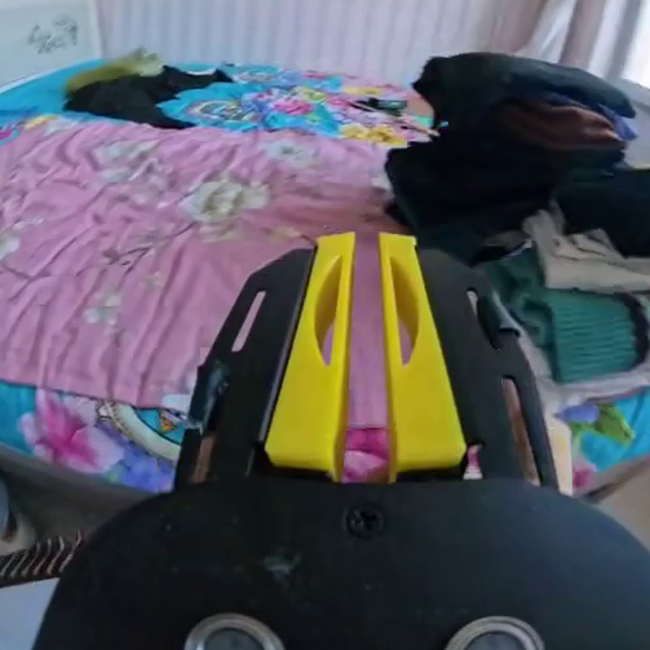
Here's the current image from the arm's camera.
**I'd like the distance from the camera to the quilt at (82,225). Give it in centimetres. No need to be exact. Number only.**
65

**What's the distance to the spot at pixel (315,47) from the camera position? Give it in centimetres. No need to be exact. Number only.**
195

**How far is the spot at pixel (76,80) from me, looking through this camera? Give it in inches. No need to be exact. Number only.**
51

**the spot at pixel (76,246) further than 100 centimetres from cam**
No.

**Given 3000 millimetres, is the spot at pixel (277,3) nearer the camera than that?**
Yes.

